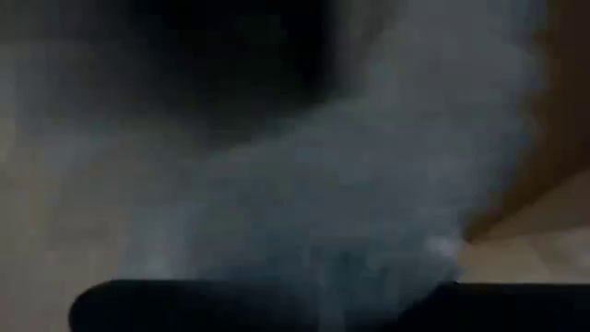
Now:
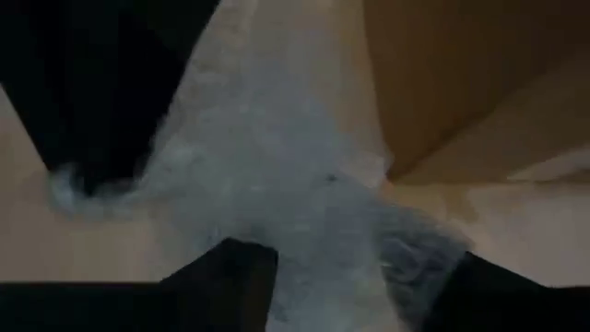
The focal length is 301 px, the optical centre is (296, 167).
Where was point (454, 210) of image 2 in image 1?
[558, 265]
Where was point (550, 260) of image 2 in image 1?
out of view
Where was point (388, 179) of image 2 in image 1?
[462, 236]
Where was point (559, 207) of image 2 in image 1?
out of view
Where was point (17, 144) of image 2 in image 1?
out of view
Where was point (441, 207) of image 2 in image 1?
[540, 264]
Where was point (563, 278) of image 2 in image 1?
out of view
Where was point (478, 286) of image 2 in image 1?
on the gripper
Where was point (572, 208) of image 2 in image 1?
out of view
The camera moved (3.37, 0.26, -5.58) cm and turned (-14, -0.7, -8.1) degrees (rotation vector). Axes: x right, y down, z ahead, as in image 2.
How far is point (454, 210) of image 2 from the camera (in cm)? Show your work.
Same point in image 1: (558, 265)
Lens distortion: small
Corrected for the turn = (558, 265) rotated by (14, 0.7, 8.1) degrees = (538, 223)
Shift in x = 538 − 454 = 84 px
Pixels from centre = 538 − 296 = 242 px
Depth = (focal length × move right − pixels from centre × move ahead) ÷ shift = (301 × 3.37 − 242 × (-5.58)) ÷ 84 = (1014.37 − (-1350.36)) ÷ 84 = 2364.73 ÷ 84 = 28.2 cm
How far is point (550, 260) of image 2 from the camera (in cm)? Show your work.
Same point in image 1: out of view, so can't triangulate
Estimated depth ≈ 26.9 cm
